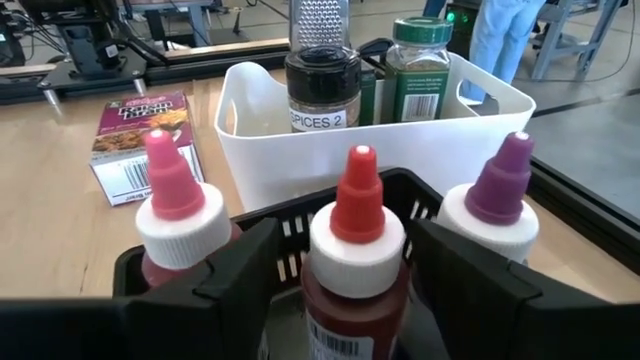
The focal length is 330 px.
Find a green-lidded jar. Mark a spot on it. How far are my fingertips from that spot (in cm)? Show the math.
Where the fingertips would meet: pixel (350, 233), depth ≈ 10.9 cm
Green-lidded jar: pixel (420, 60), depth ≈ 25.2 cm
Ahead = object depth - fingertip depth = 25.2 - 10.9 = 14.3 cm
Right of the fingertips ≈ 6.9 cm
Down from the fingertips ≈ -11.0 cm
Distance = sqrt(ahead^2 + right^2 + down^2) = sqrt(14.3^2 + 6.9^2 + (-11.0)^2) = 19.3 cm
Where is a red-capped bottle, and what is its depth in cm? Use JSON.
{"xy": [356, 216], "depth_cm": 8.3}
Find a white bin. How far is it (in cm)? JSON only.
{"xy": [480, 119], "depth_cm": 18.3}
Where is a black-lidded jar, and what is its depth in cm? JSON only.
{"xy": [322, 85], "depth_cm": 17.8}
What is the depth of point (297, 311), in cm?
17.8
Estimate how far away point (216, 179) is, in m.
0.278
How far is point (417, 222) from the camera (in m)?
0.104
